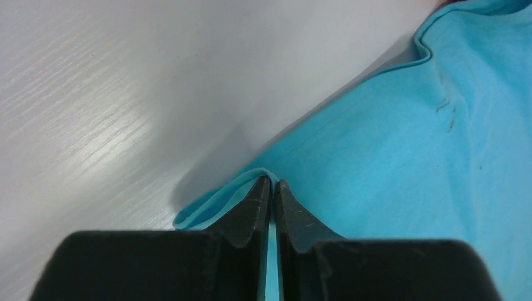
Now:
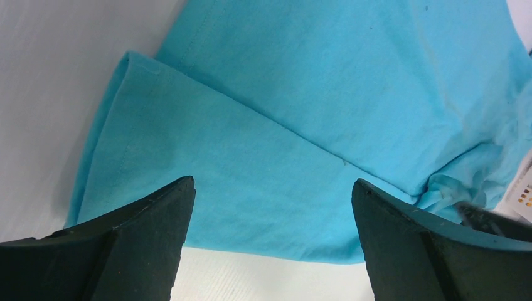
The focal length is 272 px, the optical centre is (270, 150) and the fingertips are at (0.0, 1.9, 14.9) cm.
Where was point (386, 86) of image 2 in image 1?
[436, 215]
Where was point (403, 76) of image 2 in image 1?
[452, 213]
